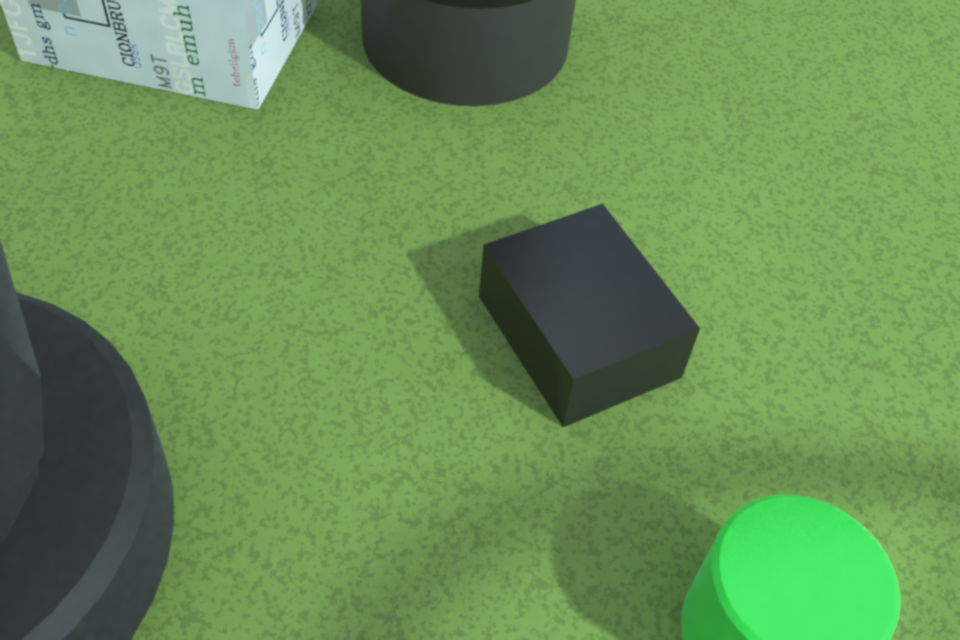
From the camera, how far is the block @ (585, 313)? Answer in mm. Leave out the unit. 281
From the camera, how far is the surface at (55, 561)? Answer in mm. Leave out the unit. 217
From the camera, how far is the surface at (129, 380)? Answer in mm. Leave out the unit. 248
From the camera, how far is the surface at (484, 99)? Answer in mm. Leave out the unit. 362
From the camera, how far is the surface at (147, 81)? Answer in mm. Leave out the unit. 357
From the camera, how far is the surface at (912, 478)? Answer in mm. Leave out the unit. 282
